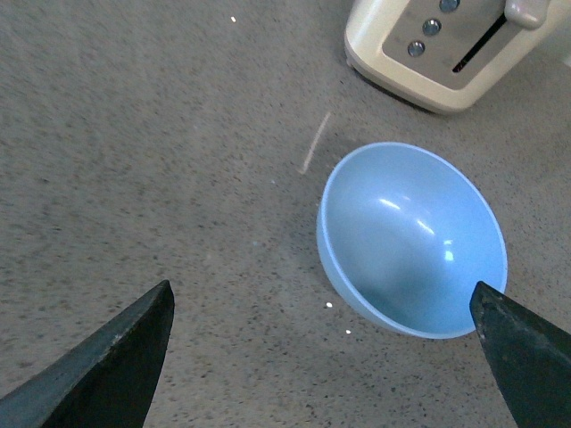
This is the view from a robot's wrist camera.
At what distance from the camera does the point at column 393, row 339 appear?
Looking through the camera, the point at column 393, row 339 is about 262 mm away.
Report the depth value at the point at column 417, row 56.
The point at column 417, row 56 is at a depth of 313 mm.
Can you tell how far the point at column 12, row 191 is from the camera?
The camera's distance to the point at column 12, row 191 comes out to 238 mm.
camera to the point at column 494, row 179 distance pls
The point at column 494, row 179 lies at roughly 388 mm from the camera.
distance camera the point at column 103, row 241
Along the camera's viewing axis, the point at column 103, row 241 is 238 mm out.
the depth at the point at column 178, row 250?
From where the picture was taken, the point at column 178, row 250 is about 250 mm away.
